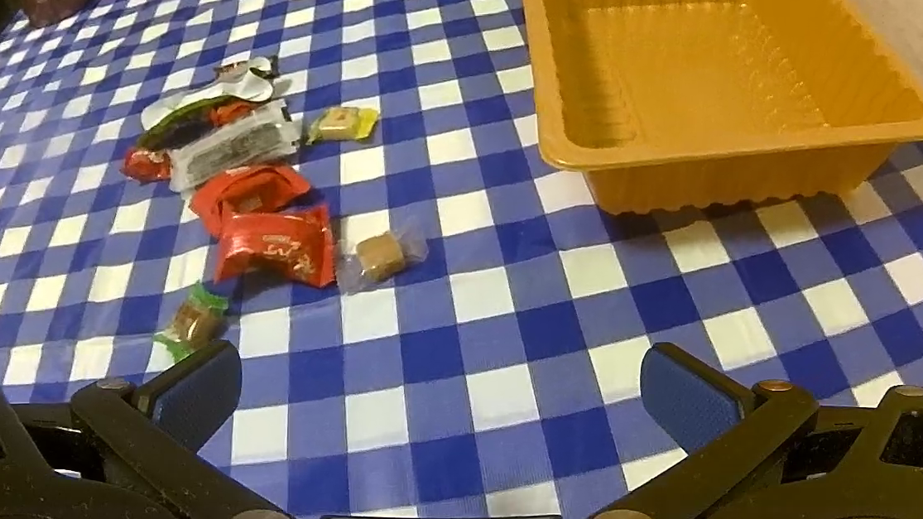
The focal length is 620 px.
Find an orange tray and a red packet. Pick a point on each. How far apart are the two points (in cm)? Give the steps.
Orange tray: at (701, 68), depth ≈ 39.2 cm
Red packet: at (292, 244), depth ≈ 31.0 cm
Offset across the image ≈ 27.8 cm
Depth offset = 39.2 - 31.0 = 8.2 cm
Total distance = √(offset across the image² + depth offset²) = √(27.8² + 8.2²) = 29.0 cm
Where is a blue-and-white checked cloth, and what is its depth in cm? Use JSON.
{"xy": [472, 386], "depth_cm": 26.1}
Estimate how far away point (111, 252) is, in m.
0.362
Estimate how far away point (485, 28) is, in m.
0.470
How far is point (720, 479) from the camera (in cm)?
6.3
